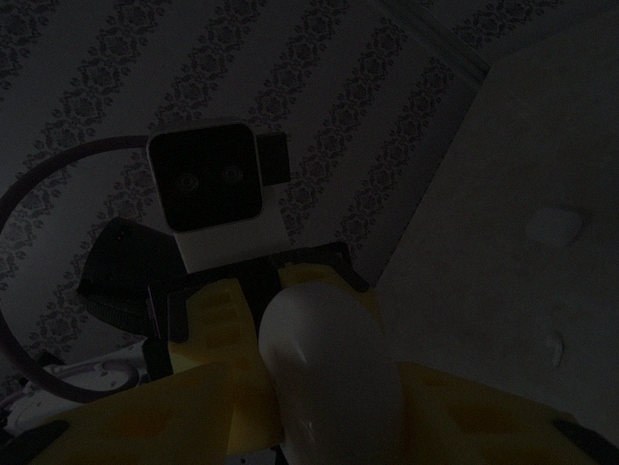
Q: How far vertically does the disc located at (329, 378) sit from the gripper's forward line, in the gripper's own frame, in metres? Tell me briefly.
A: Looks like 0.015 metres up.
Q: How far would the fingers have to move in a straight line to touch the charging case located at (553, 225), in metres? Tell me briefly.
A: 0.439 metres away.
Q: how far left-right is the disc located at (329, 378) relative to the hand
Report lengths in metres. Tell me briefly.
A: 0.003 metres to the right.
